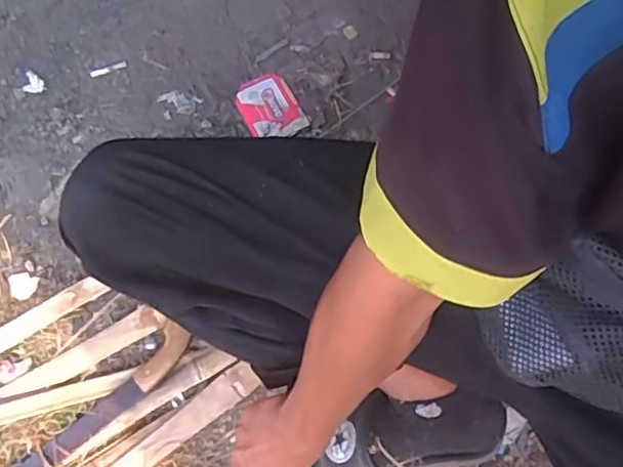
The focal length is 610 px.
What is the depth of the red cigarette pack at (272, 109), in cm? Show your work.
Edges: (259, 77), (290, 136)
True span ~ 9.0 cm
Span in pixels = sqrt((290 - 259)**2 + (136 - 77)**2) = 67 px
Depth = focal length * true span / span in pixels = 610 * 9.0 / 67 = 81.9 cm
